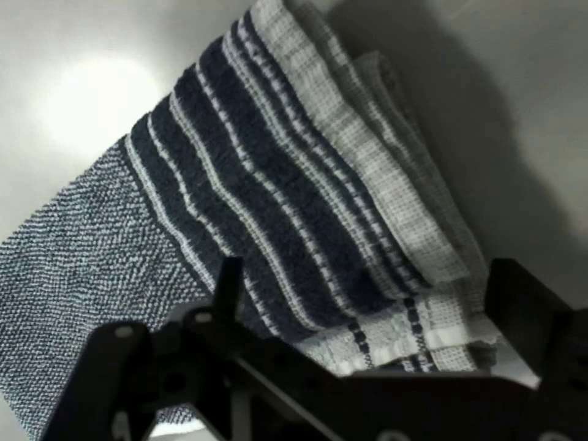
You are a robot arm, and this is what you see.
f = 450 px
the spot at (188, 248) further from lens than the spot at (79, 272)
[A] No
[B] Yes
A
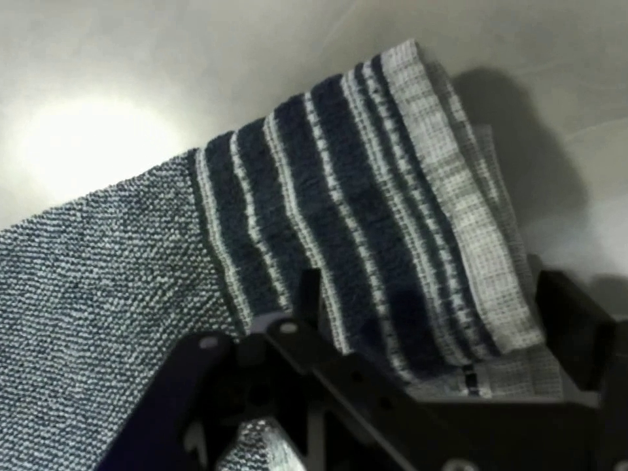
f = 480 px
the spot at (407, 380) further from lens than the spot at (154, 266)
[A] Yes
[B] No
B
